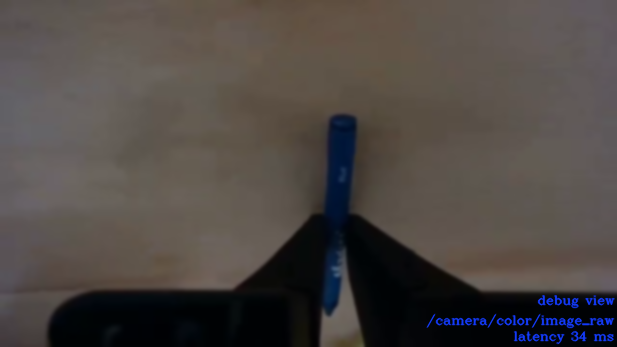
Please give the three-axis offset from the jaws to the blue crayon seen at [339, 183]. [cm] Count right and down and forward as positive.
(-0.1, -2.1, -0.8)

